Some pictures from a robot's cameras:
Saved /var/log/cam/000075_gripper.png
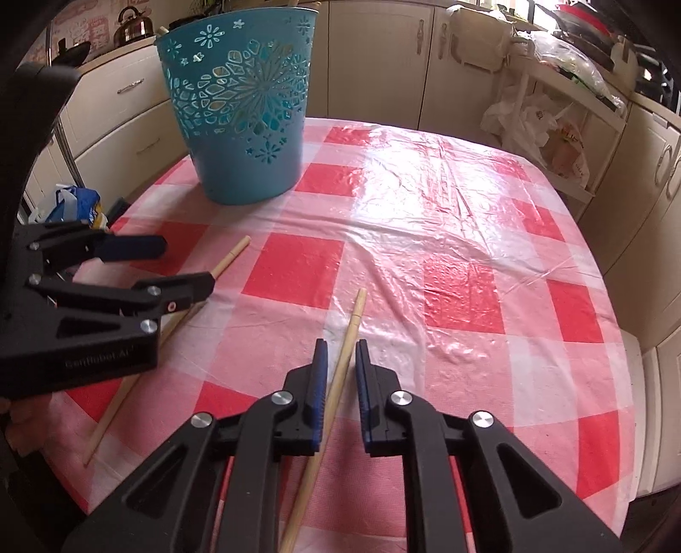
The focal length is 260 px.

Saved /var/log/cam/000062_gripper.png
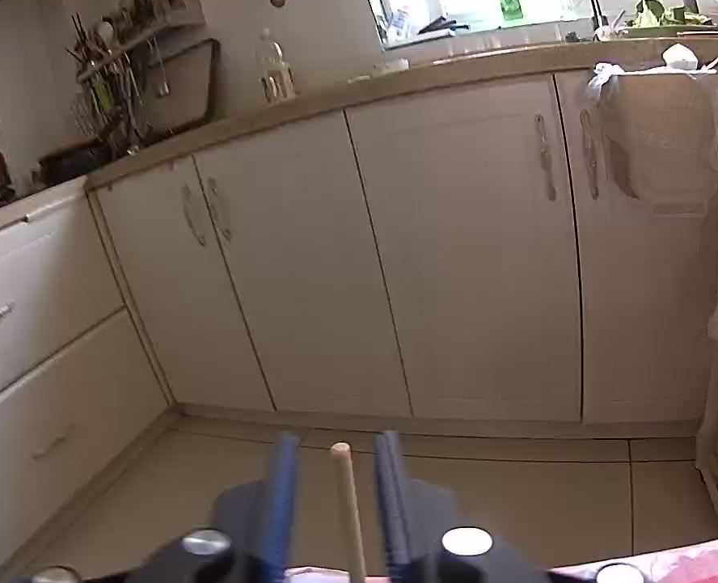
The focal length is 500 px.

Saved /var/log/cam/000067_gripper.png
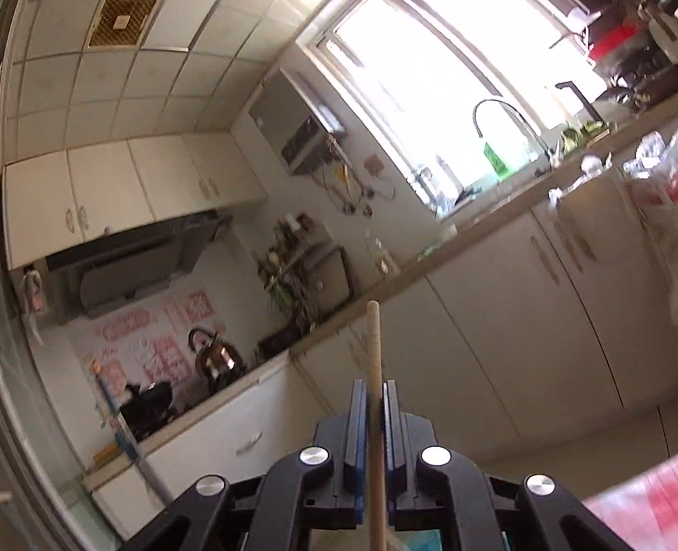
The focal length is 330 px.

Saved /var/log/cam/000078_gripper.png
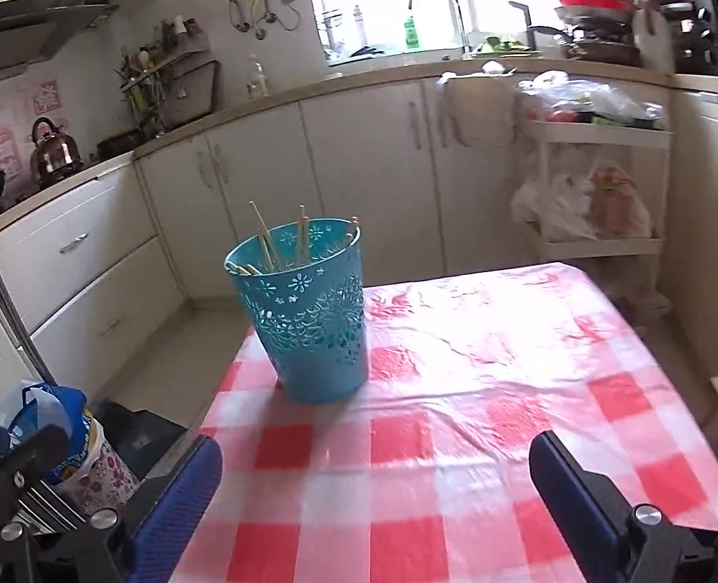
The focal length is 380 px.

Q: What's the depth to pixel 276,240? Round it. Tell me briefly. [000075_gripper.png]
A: Looks like 18 centimetres.
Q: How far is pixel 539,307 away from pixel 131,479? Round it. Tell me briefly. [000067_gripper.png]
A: It's about 137 centimetres.
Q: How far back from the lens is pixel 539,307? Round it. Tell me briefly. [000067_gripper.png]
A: About 79 centimetres from the camera.
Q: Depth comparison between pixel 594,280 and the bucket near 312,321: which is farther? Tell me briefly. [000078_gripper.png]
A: Pixel 594,280 is more distant.
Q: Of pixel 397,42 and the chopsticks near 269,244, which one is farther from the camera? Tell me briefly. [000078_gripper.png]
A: I'd go with pixel 397,42.
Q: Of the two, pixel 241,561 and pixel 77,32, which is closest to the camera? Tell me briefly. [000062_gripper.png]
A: Pixel 241,561.
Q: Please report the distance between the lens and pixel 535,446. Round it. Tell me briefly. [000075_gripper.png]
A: 9 centimetres.
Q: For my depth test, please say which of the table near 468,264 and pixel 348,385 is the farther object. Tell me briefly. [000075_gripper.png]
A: The table near 468,264 is the more distant one.
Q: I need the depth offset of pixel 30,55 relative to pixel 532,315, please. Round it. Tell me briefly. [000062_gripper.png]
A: The gap is 56 centimetres.
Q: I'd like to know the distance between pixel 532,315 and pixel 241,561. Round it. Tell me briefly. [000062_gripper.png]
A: ~89 centimetres
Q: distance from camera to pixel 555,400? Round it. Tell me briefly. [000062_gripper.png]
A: 95 centimetres from the camera.
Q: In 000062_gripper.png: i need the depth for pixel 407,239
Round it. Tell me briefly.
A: Close to 93 centimetres.
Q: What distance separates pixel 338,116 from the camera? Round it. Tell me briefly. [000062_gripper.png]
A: It's about 88 centimetres away.
